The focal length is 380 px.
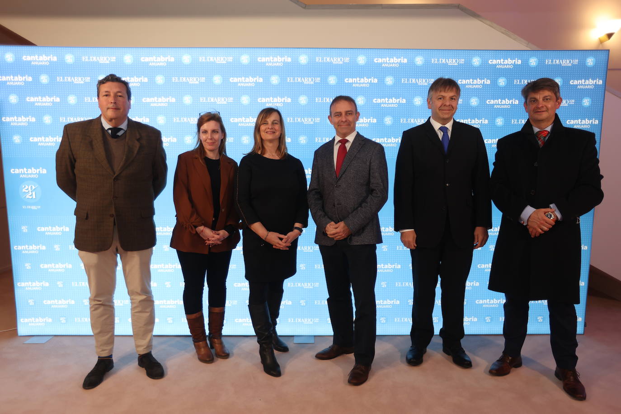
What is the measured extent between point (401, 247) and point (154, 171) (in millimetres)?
1929

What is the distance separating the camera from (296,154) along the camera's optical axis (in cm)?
297

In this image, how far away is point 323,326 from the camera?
310 centimetres

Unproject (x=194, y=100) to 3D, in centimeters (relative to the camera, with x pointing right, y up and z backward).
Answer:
(-89, 82, -289)

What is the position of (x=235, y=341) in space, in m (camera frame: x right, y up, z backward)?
(-0.59, -1.06, -3.00)

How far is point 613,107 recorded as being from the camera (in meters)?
3.60

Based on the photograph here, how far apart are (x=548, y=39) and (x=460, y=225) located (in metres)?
4.80

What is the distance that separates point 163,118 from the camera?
291 centimetres

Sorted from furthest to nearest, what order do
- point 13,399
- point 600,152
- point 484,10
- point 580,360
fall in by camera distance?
point 484,10 > point 600,152 > point 580,360 > point 13,399

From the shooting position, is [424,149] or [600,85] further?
[600,85]

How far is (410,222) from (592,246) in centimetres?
293

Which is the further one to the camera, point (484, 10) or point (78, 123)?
point (484, 10)

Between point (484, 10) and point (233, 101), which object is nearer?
point (233, 101)

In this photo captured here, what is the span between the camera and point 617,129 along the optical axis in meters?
3.64

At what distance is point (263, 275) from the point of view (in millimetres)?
2363

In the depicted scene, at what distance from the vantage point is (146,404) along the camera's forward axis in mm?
2170

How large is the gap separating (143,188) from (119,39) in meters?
1.50

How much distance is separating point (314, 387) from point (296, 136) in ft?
5.83

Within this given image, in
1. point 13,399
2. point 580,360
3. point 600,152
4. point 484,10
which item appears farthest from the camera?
point 484,10

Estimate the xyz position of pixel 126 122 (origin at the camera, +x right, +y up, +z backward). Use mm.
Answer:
(-1161, 535, -2385)

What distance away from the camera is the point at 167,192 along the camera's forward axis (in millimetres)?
2967

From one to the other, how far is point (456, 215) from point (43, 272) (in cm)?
314

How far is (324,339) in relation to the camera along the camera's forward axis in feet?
9.95
